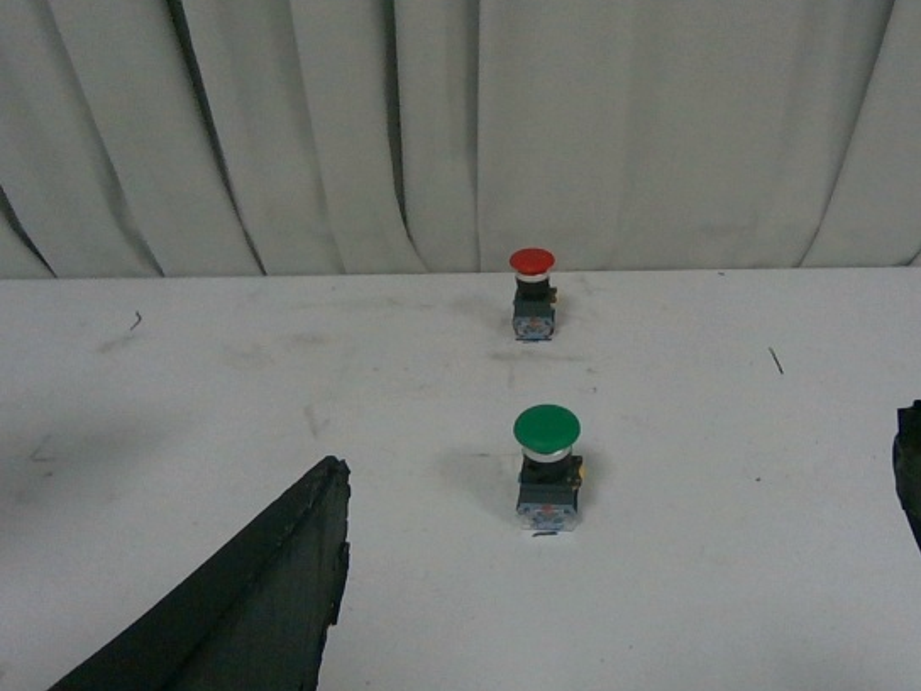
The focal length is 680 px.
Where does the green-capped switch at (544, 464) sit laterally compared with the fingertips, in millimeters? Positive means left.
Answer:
8
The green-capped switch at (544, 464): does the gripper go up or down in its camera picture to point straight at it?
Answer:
down
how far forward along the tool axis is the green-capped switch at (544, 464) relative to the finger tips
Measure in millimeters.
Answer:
214
